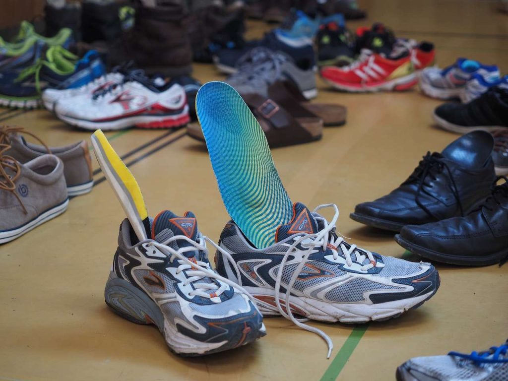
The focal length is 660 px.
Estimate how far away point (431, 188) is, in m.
1.614
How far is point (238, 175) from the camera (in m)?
1.318
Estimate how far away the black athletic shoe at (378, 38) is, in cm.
333.8
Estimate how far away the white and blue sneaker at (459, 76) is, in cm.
290.4
